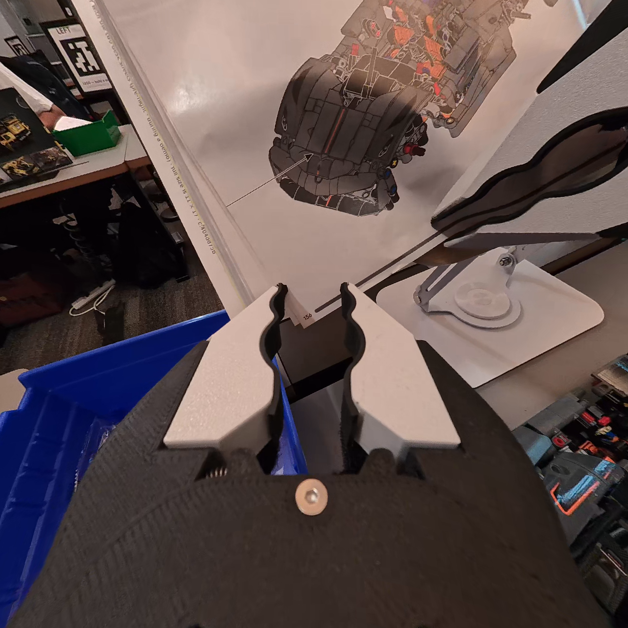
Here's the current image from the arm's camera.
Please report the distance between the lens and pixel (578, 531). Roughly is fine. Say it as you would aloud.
thirteen centimetres
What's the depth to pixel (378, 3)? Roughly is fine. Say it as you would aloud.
fourteen centimetres
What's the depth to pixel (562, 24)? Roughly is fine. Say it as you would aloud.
fifteen centimetres
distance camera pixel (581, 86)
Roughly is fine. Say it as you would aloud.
ten centimetres
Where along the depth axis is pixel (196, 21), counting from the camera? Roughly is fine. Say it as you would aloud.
thirteen centimetres
